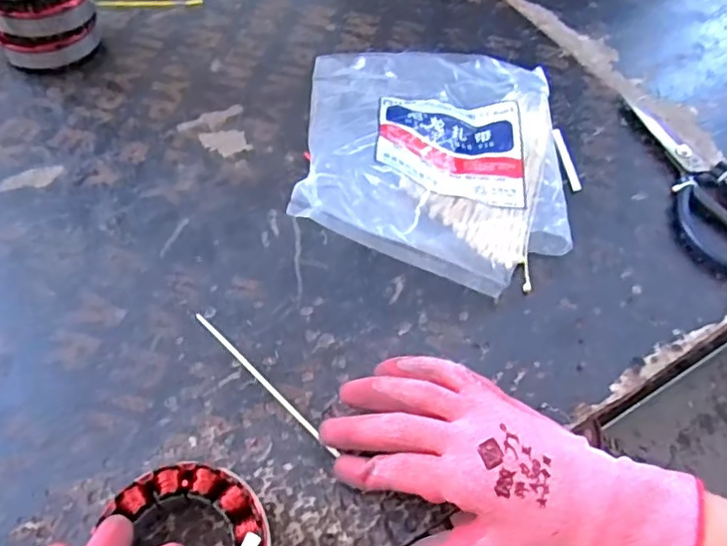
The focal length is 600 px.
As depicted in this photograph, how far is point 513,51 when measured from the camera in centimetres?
56.8

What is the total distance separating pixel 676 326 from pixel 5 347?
44.2 cm

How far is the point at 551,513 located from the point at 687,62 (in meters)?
0.484

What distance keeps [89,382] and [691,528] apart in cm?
33.9

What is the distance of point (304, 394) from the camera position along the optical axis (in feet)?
1.208

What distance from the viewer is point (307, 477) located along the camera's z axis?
0.340m

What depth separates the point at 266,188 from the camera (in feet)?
1.518

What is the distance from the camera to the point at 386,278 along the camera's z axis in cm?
42.0

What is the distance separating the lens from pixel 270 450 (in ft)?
1.146

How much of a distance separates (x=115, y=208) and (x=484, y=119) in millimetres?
300

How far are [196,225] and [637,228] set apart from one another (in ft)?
1.097

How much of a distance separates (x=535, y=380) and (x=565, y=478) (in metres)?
0.090

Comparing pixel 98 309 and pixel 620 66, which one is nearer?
pixel 98 309

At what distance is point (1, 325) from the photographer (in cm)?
38.3

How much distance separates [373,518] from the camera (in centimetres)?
33.1

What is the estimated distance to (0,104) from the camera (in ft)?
1.631

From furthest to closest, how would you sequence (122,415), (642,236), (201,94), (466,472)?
1. (201,94)
2. (642,236)
3. (122,415)
4. (466,472)

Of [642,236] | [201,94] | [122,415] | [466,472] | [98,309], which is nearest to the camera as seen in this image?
[466,472]

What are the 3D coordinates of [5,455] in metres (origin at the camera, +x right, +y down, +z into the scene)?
(-0.204, 0.104, 0.340)

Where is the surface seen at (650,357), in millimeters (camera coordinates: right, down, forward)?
(190, 56, 394)

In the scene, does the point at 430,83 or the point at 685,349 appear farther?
the point at 430,83

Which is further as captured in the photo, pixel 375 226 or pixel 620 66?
pixel 620 66

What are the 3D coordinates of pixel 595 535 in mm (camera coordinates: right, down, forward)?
(113, 128, 291)
